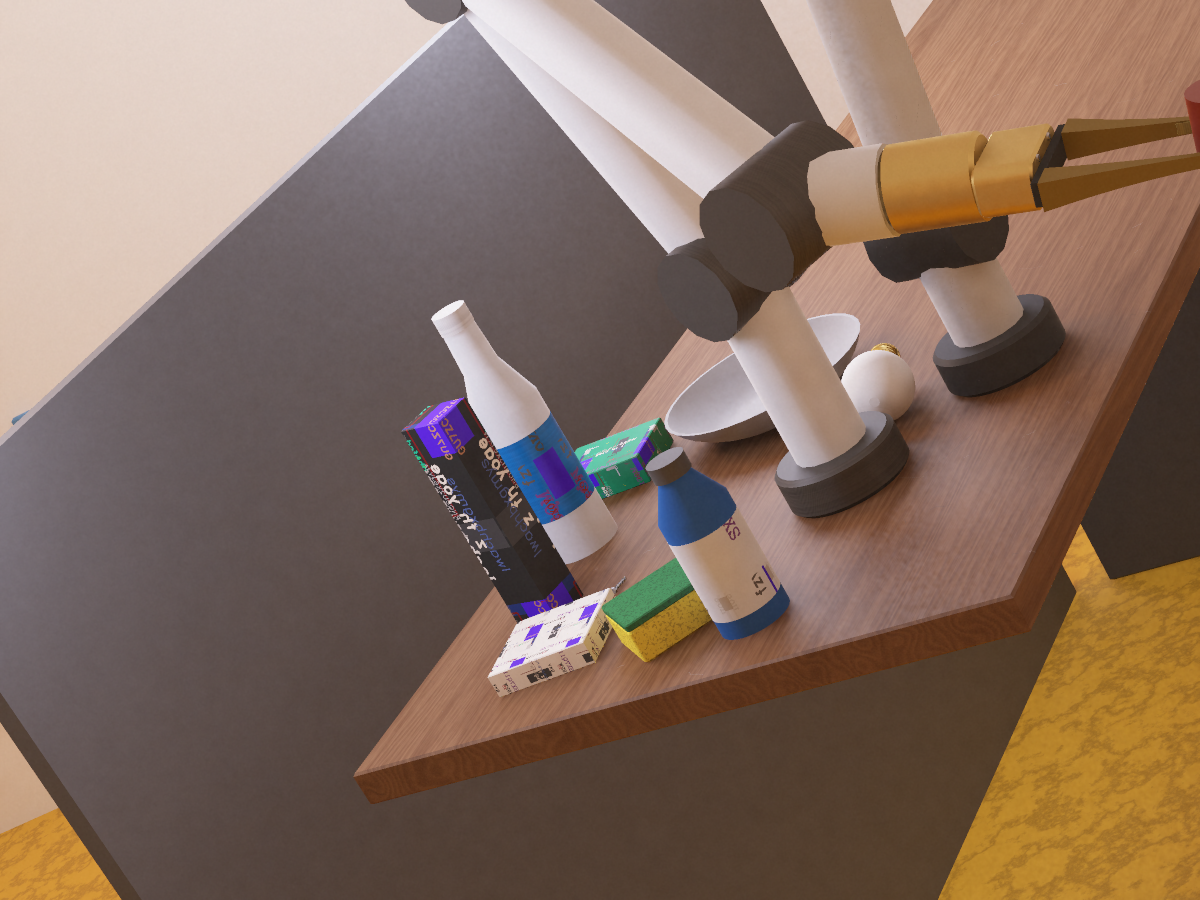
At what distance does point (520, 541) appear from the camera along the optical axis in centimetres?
223.5

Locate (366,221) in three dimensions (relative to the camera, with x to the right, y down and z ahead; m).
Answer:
(-0.232, -0.227, 2.839)

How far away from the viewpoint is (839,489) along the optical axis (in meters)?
2.139

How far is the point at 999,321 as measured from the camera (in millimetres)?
2200

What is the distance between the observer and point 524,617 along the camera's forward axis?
227.2 cm

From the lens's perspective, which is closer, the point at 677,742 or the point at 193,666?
the point at 193,666

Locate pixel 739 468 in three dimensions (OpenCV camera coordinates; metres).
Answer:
(0.114, 0.015, 2.346)

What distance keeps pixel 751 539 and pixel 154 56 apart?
9.398 ft

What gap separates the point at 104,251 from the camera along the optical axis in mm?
4828

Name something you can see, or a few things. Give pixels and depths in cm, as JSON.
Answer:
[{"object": "box", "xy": [490, 509], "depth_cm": 221.8}]

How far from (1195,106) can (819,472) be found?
53.8cm

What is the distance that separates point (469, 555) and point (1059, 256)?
72.1cm

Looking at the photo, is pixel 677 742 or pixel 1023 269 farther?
pixel 677 742

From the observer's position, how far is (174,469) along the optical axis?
8.255 feet

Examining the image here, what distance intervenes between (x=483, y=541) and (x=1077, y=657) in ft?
5.479

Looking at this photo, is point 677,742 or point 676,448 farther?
point 677,742

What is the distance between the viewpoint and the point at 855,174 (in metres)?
1.780

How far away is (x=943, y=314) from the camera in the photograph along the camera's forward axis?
7.259 ft
